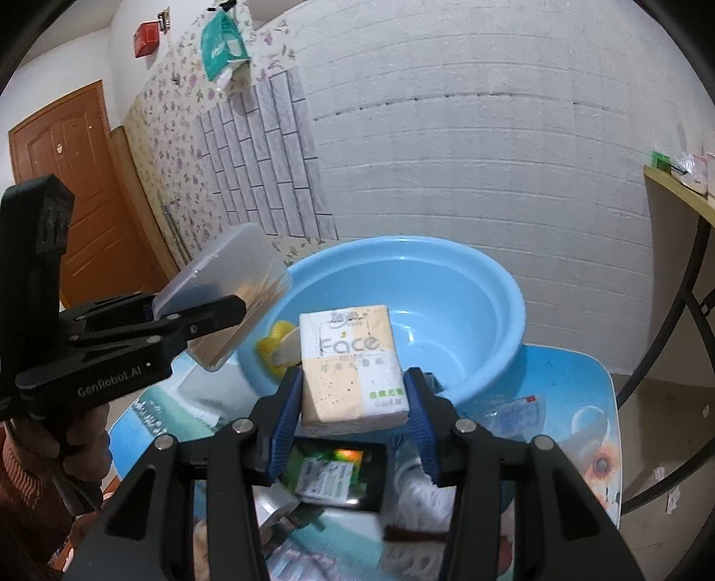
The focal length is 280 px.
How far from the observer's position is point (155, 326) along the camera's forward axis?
10.5 centimetres

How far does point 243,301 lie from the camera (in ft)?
0.511

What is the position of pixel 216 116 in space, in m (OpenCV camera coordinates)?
(-0.538, -0.721, 0.786)

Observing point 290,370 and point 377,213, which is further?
point 377,213

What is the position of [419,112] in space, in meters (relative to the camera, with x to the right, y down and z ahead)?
(0.153, -0.443, 0.520)

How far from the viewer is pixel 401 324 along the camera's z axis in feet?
1.099

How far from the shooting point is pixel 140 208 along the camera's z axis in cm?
147.7

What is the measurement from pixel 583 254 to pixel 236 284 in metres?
0.735

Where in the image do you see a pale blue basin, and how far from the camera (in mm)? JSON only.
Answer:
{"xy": [469, 286], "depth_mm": 271}

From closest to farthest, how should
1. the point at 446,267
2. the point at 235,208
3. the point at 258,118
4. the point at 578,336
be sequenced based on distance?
the point at 446,267, the point at 578,336, the point at 258,118, the point at 235,208

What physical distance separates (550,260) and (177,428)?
81.8 cm

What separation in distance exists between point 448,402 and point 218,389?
0.840 feet

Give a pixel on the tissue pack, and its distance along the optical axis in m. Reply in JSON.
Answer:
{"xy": [351, 362], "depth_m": 0.121}

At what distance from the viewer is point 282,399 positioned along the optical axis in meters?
0.093

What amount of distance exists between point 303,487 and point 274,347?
11.7 cm

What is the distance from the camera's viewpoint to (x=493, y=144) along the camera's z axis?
483 mm

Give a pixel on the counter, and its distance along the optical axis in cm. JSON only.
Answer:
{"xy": [577, 393], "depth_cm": 19.7}

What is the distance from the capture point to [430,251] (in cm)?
31.1

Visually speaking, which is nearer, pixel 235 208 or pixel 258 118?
pixel 258 118

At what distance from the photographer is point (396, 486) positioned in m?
0.178
